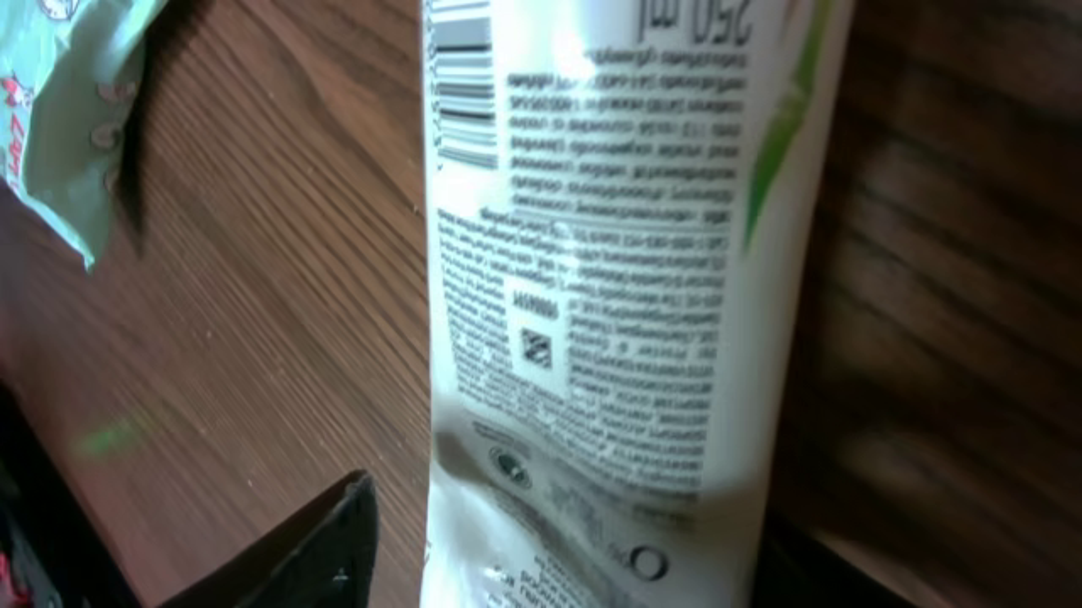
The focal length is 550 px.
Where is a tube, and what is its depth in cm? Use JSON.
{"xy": [629, 112], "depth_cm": 5.0}
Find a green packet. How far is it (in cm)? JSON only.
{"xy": [73, 49], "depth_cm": 14.6}
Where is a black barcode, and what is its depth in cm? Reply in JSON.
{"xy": [467, 124], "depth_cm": 6.1}
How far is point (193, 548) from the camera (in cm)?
26.0
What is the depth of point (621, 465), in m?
0.062
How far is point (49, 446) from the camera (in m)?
0.358
